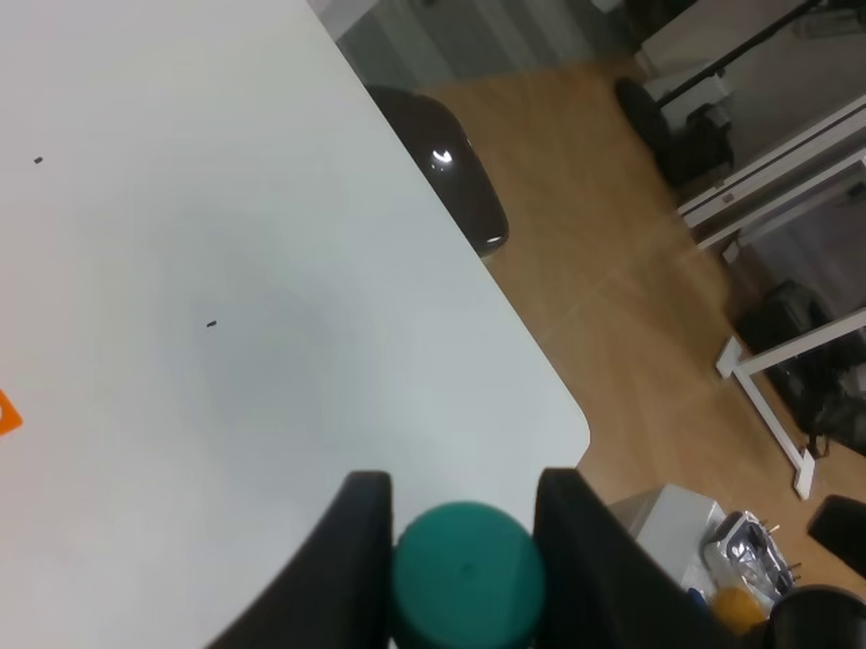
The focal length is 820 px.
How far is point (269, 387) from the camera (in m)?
0.348
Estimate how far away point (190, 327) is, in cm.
33.5
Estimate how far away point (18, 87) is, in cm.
33.3
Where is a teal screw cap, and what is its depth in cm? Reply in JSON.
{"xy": [479, 553], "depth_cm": 9.8}
